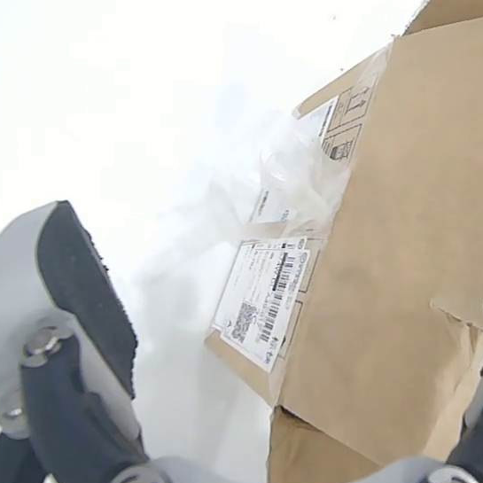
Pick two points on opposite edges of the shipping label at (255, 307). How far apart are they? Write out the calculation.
Actual size ≈ 8.1 cm
Edge pixels: (240, 351), (280, 240)
Apparent size = √((280 - 240)² + (351 - 240)²) = 118 px
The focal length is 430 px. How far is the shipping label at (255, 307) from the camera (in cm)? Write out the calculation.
Depth = focal length · actual size / apparent size = 430 · 8.1 / 118 = 29.5 cm
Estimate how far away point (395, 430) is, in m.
0.183
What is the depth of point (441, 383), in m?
0.178
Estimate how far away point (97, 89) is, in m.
0.334
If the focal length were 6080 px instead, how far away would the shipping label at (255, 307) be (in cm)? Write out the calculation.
Depth = focal length · actual size / apparent size = 6080 · 8.1 / 118 = 417.4 cm
